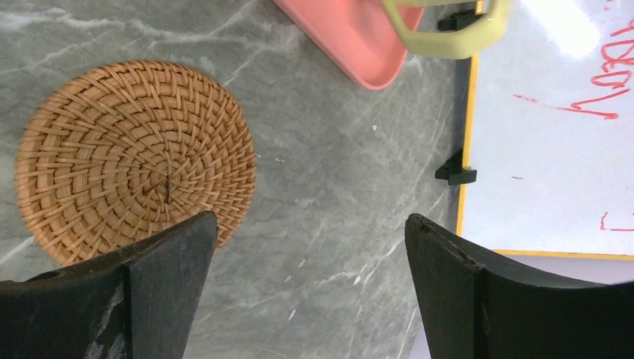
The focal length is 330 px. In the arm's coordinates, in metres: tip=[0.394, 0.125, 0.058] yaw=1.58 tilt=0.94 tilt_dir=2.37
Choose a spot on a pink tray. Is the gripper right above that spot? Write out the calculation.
Pink tray: at (346, 25)
Spot straight below the gripper: (255, 196)
Error right in the picture ≈ 0.072 m
Error up in the picture ≈ 0.097 m
Picture right, in the arm's axes = (cos(yaw), sin(yaw)) = (cos(1.58), sin(1.58)) = (-0.009, 1.000)
Picture up, in the arm's axes = (-sin(yaw), cos(yaw)) = (-1.000, -0.009)
Move = error right × picture right + error up × picture up = 0.072 × (-0.009, 1.000) + 0.097 × (-1.000, -0.009) = (-0.098, 0.071) m
Goal = tip + move = (0.394, 0.125) + (-0.098, 0.071) = (0.296, 0.196) m
Length of the move = √((-0.098)² + 0.071²) = 0.121 m
Lined up (within 0.02 m)? 0.121 ≥ 0.02, so no
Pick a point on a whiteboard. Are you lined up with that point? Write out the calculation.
Whiteboard: at (546, 202)
Spot straight below the gripper: (255, 196)
Error right in the picture ≈ 0.310 m
Error up in the picture ≈ -0.058 m
Picture right, in the arm's axes = (cos(yaw), sin(yaw)) = (cos(1.58), sin(1.58)) = (-0.009, 1.000)
Picture up, in the arm's axes = (-sin(yaw), cos(yaw)) = (-1.000, -0.009)
Move = error right × picture right + error up × picture up = 0.310 × (-0.009, 1.000) + (-0.058) × (-1.000, -0.009) = (0.055, 0.311) m
Goal = tip + move = (0.394, 0.125) + (0.055, 0.311) = (0.449, 0.436) m
Length of the move = √(0.055² + 0.311²) = 0.316 m
Lined up (within 0.02 m)? 0.316 ≥ 0.02, so no
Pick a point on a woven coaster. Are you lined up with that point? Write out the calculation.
Woven coaster: at (137, 153)
Spot straight below the gripper: (255, 196)
Error right in the picture ≈ -0.057 m
Error up in the picture ≈ 0.033 m
Picture right, in the arm's axes = (cos(yaw), sin(yaw)) = (cos(1.58), sin(1.58)) = (-0.009, 1.000)
Picture up, in the arm's axes = (-sin(yaw), cos(yaw)) = (-1.000, -0.009)
Move = error right × picture right + error up × picture up = -0.057 × (-0.009, 1.000) + 0.033 × (-1.000, -0.009) = (-0.032, -0.057) m
Goal = tip + move = (0.394, 0.125) + (-0.032, -0.057) = (0.362, 0.068) m
Length of the move = √((-0.032)² + (-0.057)²) = 0.065 m
Lined up (within 0.02 m)? 0.065 ≥ 0.02, so no
